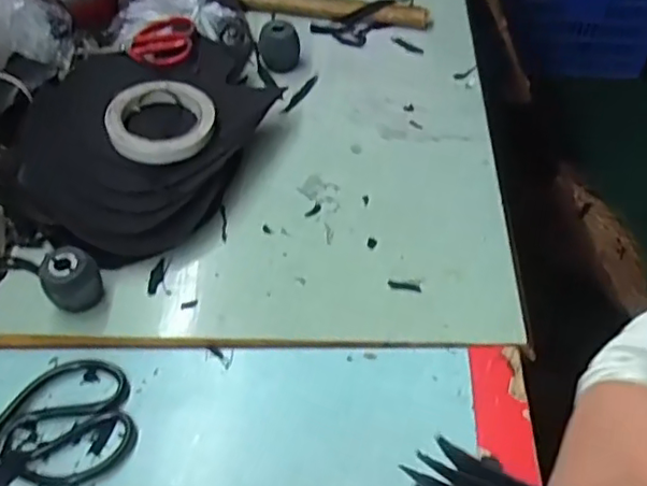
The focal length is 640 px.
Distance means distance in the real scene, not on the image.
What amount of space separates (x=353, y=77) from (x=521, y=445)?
17.59 inches

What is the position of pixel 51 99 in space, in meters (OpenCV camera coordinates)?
(-0.287, -0.151, 0.672)

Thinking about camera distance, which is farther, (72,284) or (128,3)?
(128,3)

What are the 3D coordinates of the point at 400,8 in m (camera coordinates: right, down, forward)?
(0.096, -0.293, 0.796)

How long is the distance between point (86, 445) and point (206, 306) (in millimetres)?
149

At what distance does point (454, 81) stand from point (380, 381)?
0.39m

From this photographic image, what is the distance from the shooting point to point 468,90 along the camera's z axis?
73.5cm

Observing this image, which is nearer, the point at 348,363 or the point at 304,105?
the point at 348,363

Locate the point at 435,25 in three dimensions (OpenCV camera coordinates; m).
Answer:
(0.141, -0.274, 0.804)

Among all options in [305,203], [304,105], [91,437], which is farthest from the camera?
[304,105]

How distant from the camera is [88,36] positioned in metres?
0.77

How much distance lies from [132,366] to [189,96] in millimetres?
277

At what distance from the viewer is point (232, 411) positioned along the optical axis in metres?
0.53

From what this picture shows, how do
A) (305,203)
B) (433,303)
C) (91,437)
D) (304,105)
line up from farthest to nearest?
1. (304,105)
2. (305,203)
3. (433,303)
4. (91,437)

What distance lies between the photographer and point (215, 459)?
0.51 meters

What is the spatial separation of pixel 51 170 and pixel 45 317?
144 mm

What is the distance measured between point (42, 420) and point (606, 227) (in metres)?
1.17

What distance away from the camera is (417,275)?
590 mm

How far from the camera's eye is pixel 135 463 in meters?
0.51

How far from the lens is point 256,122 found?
70.4cm

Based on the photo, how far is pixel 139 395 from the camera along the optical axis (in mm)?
540

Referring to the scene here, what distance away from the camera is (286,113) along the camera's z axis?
2.367 feet
